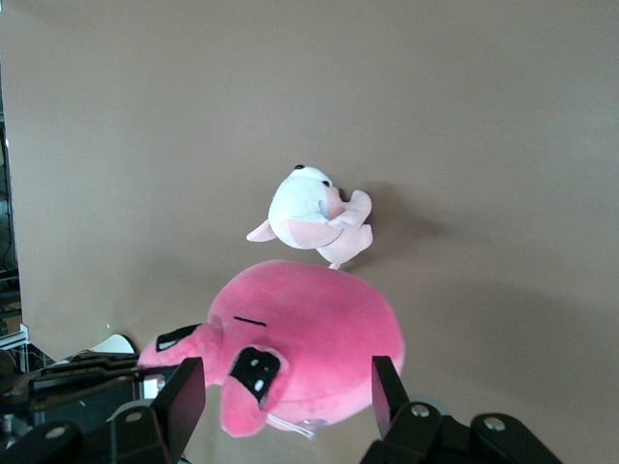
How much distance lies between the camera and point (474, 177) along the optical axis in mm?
518

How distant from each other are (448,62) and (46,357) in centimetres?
161.3

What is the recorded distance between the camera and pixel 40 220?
4.053ft

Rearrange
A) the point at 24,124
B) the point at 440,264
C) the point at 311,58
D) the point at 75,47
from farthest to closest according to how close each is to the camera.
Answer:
the point at 24,124
the point at 75,47
the point at 311,58
the point at 440,264

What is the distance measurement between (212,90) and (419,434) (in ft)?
2.528

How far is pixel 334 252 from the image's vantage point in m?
0.575

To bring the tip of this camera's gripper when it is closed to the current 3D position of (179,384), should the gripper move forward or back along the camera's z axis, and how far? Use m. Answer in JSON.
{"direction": "back", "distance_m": 0.029}

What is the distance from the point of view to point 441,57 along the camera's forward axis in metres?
0.518

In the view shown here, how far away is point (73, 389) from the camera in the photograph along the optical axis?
0.278 meters

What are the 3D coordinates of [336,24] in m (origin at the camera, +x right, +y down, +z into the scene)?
(0.039, -0.333, 0.593)

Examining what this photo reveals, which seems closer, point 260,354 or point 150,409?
point 150,409

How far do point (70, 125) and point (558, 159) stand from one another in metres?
1.177

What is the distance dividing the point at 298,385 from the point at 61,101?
116.8 cm

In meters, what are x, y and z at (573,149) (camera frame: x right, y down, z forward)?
(0.320, -0.103, 0.455)

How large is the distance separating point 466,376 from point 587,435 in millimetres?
157

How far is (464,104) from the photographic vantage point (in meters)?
0.511

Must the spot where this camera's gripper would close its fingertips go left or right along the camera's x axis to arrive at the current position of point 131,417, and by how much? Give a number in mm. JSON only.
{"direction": "left", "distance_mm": 43}

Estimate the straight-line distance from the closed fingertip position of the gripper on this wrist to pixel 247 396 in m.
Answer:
0.109

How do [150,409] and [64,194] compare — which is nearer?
[150,409]

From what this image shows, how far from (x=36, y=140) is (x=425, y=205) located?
1.233 meters

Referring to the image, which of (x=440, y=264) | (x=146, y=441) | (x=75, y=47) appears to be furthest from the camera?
(x=75, y=47)

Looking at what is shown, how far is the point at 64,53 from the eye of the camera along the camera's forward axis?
1.019 m

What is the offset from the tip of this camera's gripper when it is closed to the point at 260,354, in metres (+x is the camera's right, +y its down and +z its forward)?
(-0.026, 0.028, 0.107)

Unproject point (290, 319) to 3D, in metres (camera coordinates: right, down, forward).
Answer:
(-0.017, 0.068, 0.298)

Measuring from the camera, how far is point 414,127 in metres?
0.551

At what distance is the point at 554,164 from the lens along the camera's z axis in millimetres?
466

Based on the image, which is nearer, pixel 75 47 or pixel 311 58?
pixel 311 58
